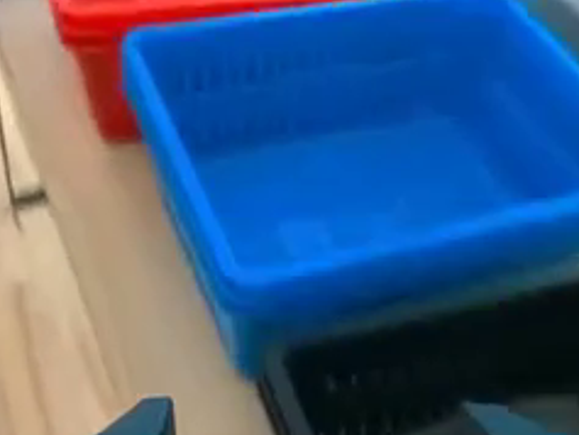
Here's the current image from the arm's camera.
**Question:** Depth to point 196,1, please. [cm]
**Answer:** The depth is 29.8 cm.

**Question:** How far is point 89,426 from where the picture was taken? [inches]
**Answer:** Point 89,426 sits about 15.9 in away.

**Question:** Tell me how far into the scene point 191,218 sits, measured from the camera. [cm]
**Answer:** The depth is 22.6 cm.

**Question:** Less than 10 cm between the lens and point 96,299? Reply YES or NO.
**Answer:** NO.

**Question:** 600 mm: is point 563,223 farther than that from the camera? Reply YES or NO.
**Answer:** NO.

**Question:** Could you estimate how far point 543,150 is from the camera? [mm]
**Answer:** That's 300 mm.

